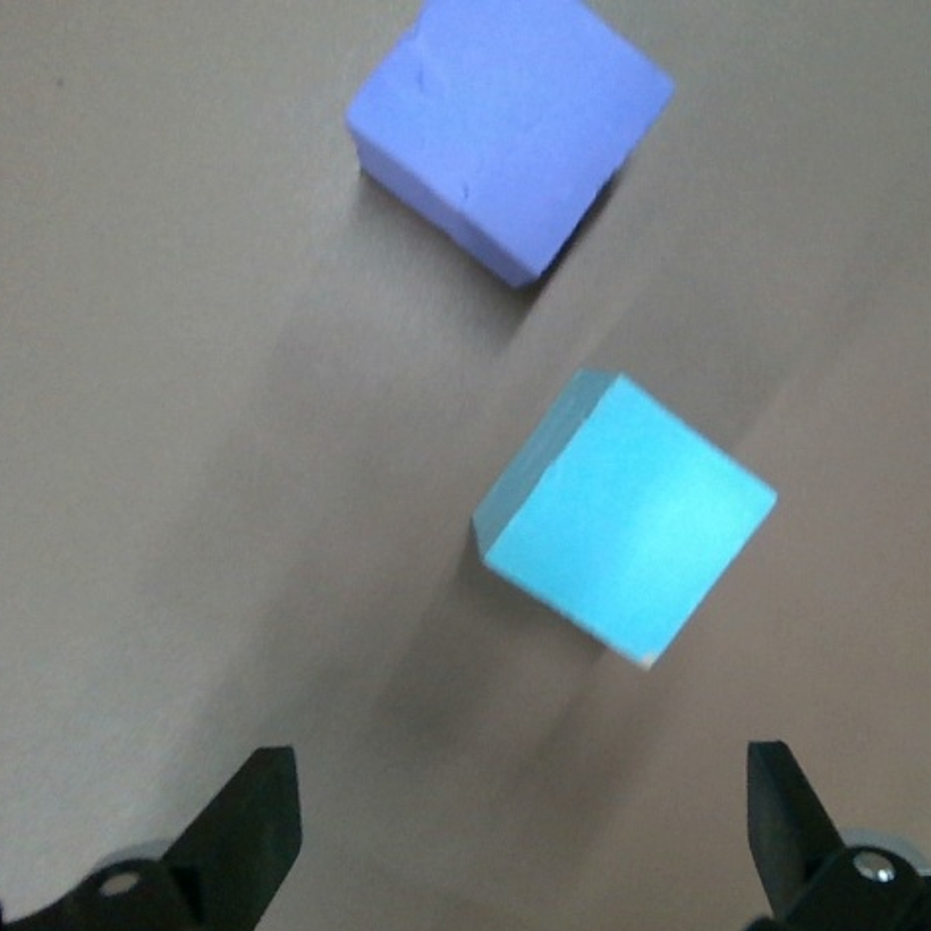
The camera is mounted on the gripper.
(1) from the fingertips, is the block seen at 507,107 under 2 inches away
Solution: no
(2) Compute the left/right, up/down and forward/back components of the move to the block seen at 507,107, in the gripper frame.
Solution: left 0.2 inches / up 5.8 inches / forward 1.5 inches
